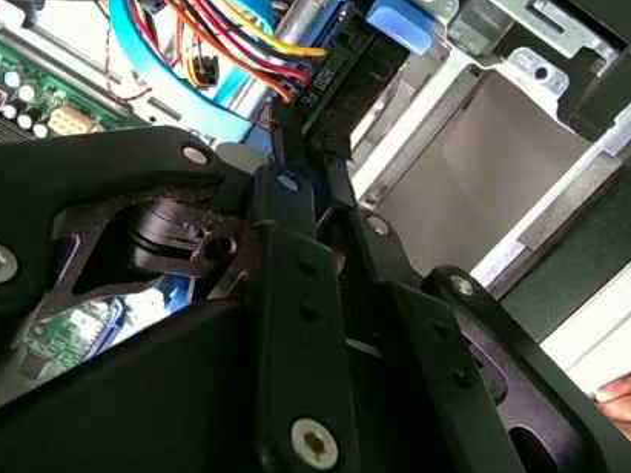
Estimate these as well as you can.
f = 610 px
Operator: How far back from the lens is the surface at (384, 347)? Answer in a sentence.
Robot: The z-distance from the camera to the surface at (384, 347) is 9.8 centimeters.
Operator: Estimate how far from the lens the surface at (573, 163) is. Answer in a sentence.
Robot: Measured from the camera, the surface at (573, 163) is 16.1 centimeters away.
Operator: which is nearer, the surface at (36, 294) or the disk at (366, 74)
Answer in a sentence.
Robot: Between the surface at (36, 294) and the disk at (366, 74), the one closer to the camera is the surface at (36, 294).
